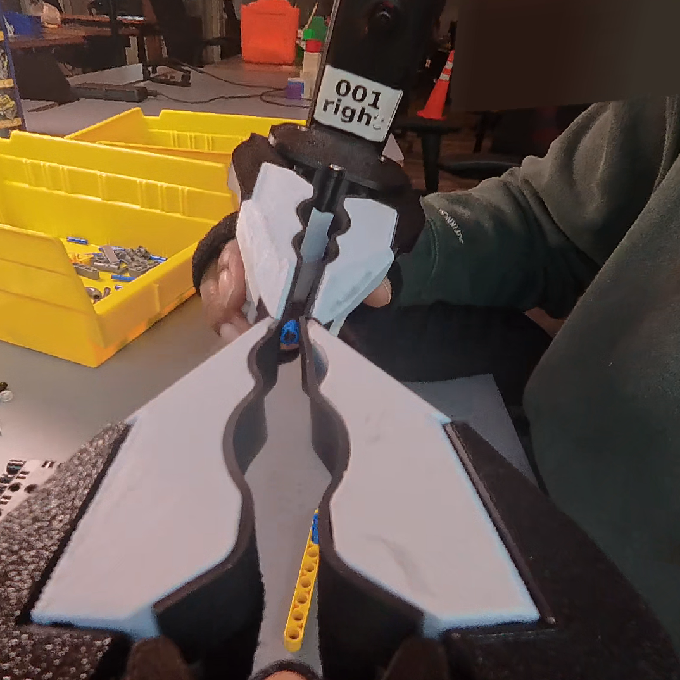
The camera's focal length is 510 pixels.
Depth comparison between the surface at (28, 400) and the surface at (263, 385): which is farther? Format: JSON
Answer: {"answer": "surface at (28, 400)"}
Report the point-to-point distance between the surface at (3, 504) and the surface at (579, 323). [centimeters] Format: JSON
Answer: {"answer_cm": 31.3}
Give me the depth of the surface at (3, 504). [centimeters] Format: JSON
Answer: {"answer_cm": 21.6}
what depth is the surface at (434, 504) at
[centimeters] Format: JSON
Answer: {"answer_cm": 8.0}
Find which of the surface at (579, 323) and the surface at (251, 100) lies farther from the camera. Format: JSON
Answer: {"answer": "surface at (251, 100)"}
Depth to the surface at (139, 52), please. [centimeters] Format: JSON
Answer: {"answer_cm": 460.2}
